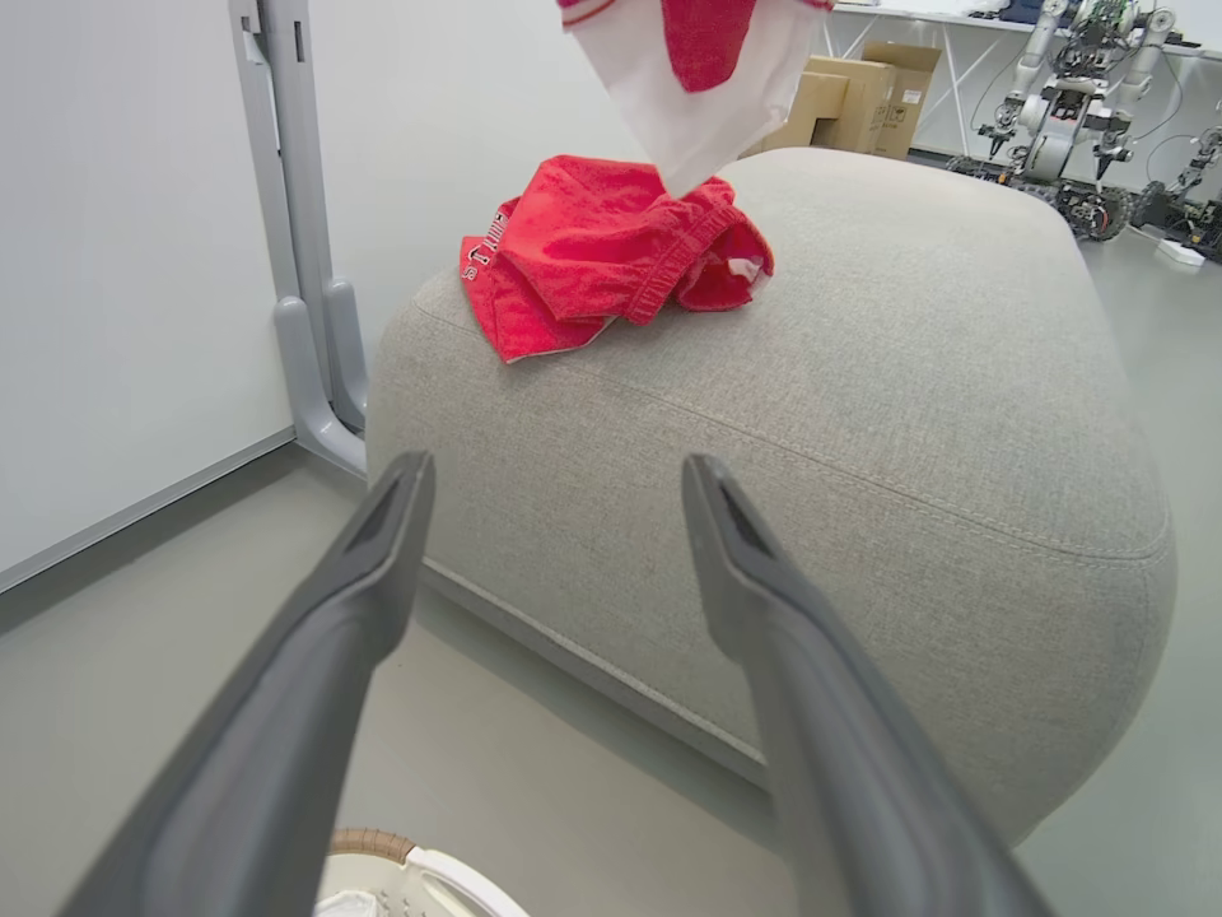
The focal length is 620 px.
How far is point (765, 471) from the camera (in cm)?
35.6
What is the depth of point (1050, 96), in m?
2.21
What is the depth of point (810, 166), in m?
0.87
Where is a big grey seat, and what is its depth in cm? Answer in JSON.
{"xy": [868, 357], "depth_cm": 39.3}
